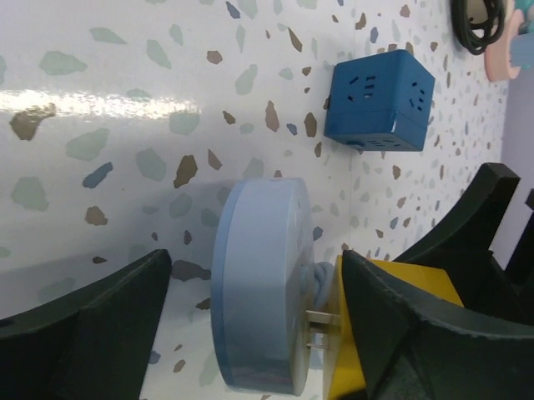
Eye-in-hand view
How far ahead along the tool axis is the blue socket at (365, 102) from the TCP in cm? -> 13.0
Is the blue socket at (365, 102) further left than the gripper is? (yes/no) -> No
